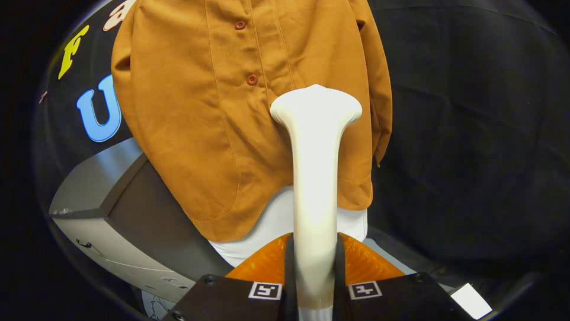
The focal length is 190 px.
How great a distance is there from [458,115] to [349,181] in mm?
417

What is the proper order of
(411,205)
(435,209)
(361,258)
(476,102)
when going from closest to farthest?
(361,258), (476,102), (435,209), (411,205)

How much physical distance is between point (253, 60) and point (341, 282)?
0.917ft

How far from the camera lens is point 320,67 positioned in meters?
0.243

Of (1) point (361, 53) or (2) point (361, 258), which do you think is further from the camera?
(1) point (361, 53)

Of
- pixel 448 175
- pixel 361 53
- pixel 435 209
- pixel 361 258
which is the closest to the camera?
pixel 361 258

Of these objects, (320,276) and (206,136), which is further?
(206,136)

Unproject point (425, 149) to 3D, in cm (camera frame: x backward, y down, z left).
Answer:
(-52.7, -4.0, -46.9)

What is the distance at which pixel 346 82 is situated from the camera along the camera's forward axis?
0.257 meters

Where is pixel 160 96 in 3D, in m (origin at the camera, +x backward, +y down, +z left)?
(-0.220, -0.099, 0.181)

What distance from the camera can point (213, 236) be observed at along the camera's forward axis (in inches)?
11.60

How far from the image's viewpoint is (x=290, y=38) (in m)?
0.221

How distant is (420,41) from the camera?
1.267 feet

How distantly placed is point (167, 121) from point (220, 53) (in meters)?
0.130

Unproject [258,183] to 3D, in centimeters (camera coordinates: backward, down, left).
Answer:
(-28.9, 3.9, 4.0)

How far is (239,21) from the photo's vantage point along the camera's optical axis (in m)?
0.198

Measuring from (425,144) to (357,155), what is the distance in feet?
1.330

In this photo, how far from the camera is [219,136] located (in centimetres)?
25.8

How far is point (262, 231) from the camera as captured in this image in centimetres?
31.8

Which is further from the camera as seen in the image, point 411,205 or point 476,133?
point 411,205

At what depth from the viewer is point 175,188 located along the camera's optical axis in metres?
0.258

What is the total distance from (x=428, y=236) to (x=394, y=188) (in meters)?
0.290

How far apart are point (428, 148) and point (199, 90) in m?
0.660
